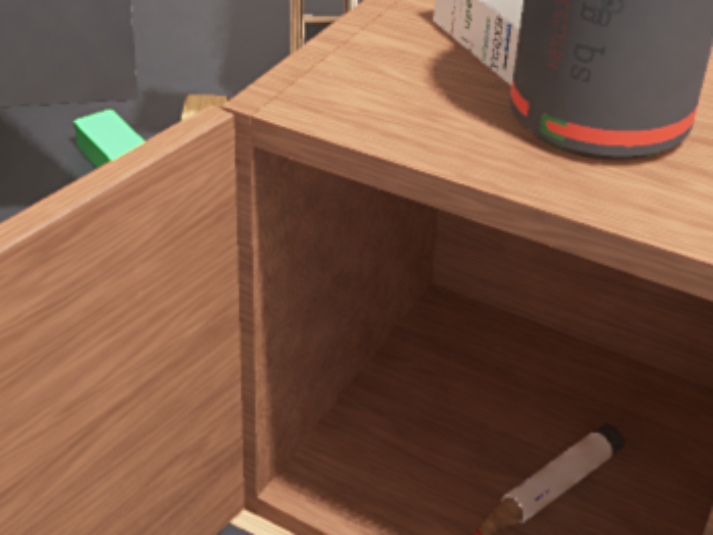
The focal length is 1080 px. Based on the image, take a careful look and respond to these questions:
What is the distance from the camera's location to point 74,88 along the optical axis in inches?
28.47

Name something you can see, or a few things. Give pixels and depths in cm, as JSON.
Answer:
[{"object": "marker", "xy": [552, 480], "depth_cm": 62.0}]

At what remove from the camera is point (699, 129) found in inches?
18.44

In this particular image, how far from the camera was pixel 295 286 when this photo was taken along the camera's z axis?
22.31 inches

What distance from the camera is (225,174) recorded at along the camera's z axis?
18.85 inches

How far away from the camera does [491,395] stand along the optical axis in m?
0.691

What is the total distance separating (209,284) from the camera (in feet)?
1.654

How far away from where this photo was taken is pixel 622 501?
632mm

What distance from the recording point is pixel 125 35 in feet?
2.313
